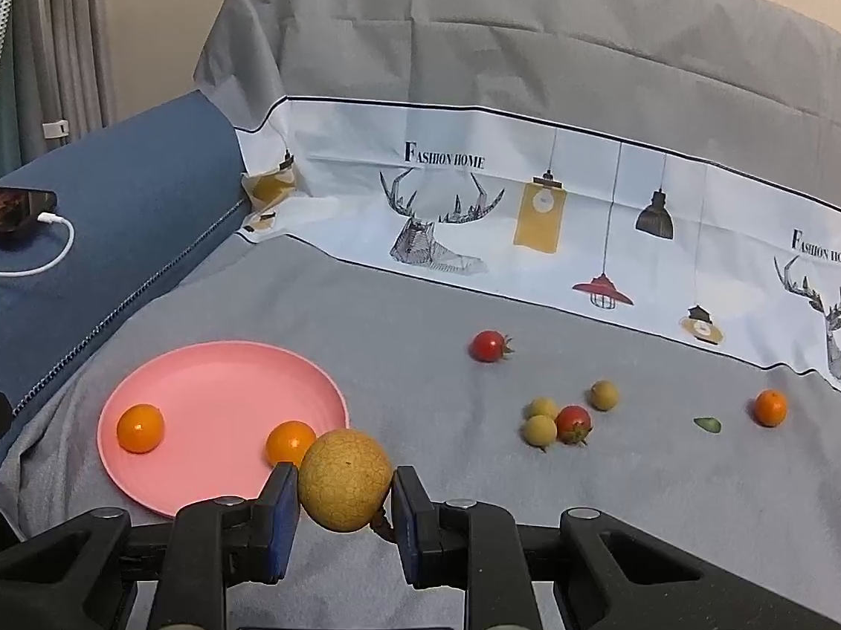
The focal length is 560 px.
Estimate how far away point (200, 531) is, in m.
0.09
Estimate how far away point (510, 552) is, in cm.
8.0
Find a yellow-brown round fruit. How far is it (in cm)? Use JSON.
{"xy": [345, 472], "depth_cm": 13.2}
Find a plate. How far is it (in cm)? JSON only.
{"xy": [221, 398], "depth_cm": 47.1}
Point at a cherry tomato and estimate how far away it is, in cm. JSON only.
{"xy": [490, 344], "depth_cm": 53.7}
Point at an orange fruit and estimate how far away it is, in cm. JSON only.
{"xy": [291, 438], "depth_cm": 40.4}
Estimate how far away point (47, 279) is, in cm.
41.5
